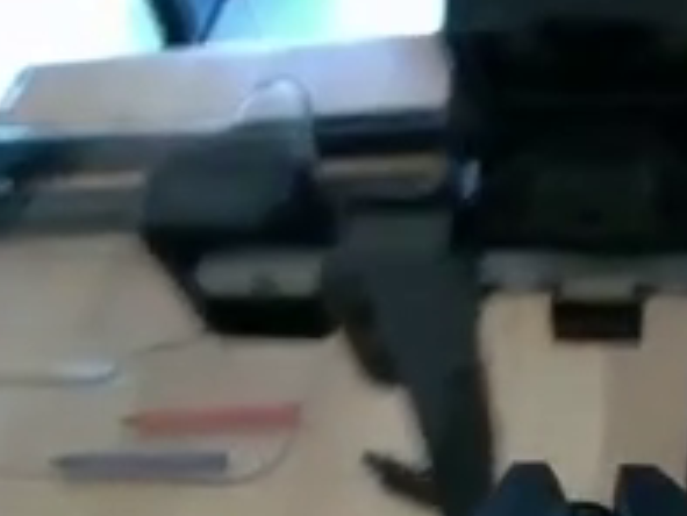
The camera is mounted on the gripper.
The picture puts the spot at pixel (469,489) at a depth of 203 mm.
A straight line from the spot at pixel (78,238) to the spot at pixel (601,298) would be 498 mm long.
In this image, the depth of the spot at pixel (50,36) is roughly 2713 mm.
A straight line from the spot at pixel (469,430) to the spot at pixel (469,489) would be 11 mm long.
Of the pair the spot at pixel (545,242) and the spot at pixel (40,427), the one farther out is the spot at pixel (40,427).
The distance separating the spot at pixel (545,242) and the spot at pixel (50,36) is roughly 2627 mm.
From the viewpoint of this photo, the spot at pixel (601,298) is 234 mm away.
The spot at pixel (78,238) lies at roughly 687 mm from the camera.
